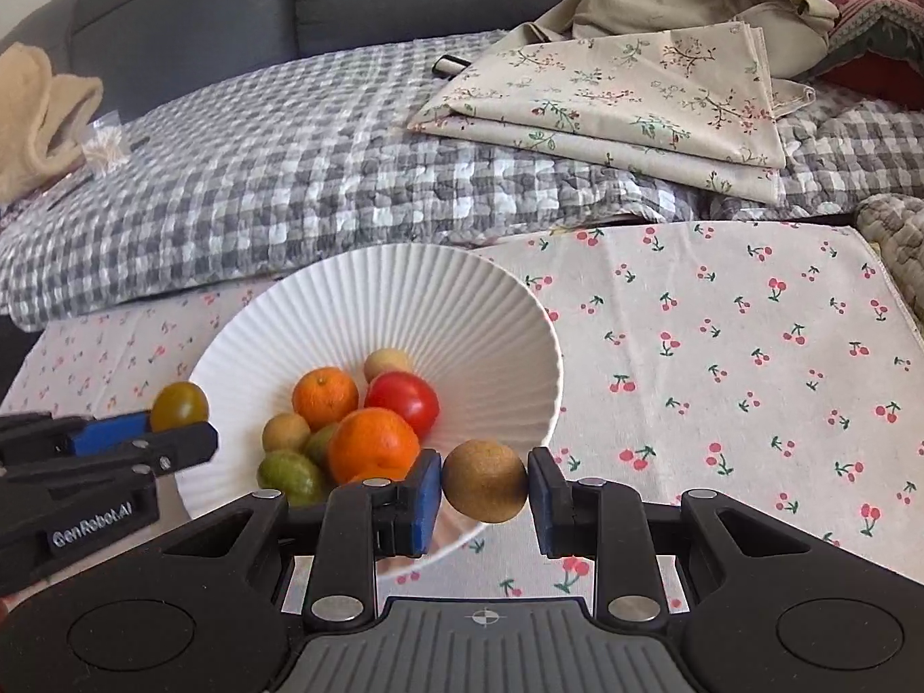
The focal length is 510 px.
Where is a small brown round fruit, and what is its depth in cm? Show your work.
Position in the image: (484, 477)
Opposite edges: (482, 521), (487, 440)
Size in pixels = √((487 - 482)² + (521 - 440)²) = 81 px
Physical size ≈ 2.2 cm
Distance from the camera = focal length · physical size / size in pixels = 510 · 2.2 / 81 = 13.9 cm
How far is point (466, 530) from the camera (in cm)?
18.6
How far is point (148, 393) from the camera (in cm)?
32.0
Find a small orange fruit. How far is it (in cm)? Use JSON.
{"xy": [325, 395], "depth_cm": 25.5}
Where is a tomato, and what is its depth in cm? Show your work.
Position in the image: (401, 391)
Opposite edges: (373, 380), (437, 417)
Size in pixels = √((437 - 373)² + (417 - 380)²) = 74 px
Physical size ≈ 3.7 cm
Distance from the camera = focal length · physical size / size in pixels = 510 · 3.7 / 74 = 25.5 cm
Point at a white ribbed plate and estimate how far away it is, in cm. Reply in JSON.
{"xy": [476, 333], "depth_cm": 27.8}
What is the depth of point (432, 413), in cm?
25.1
